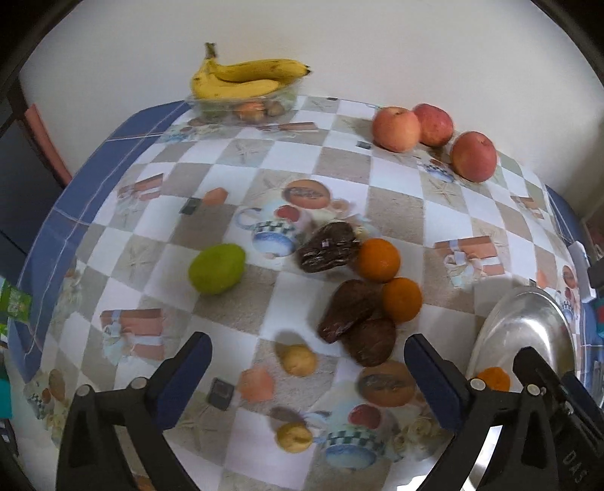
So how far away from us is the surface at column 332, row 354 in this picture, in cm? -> ~17.3cm
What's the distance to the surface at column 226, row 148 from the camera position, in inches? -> ~11.1in
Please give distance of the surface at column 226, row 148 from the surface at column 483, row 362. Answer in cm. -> ~40.1cm
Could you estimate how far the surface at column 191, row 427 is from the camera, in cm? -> ~14.0cm
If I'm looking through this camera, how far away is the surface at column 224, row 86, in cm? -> ~27.8cm
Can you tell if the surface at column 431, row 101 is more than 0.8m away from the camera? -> No
